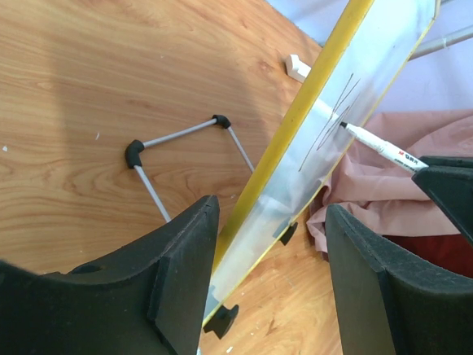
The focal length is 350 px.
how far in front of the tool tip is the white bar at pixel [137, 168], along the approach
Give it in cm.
9.4 centimeters.
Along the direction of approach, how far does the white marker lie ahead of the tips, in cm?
7.5 centimeters.
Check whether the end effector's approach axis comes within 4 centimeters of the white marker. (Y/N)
N.
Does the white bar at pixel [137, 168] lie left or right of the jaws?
Left.
